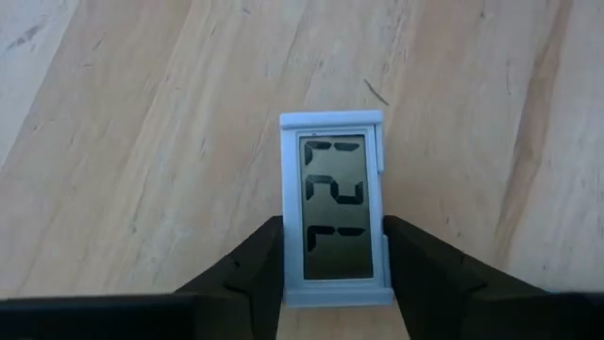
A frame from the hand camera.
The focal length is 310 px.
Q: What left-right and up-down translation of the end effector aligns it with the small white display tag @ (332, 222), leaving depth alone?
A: 2 mm to the left, then 10 mm up
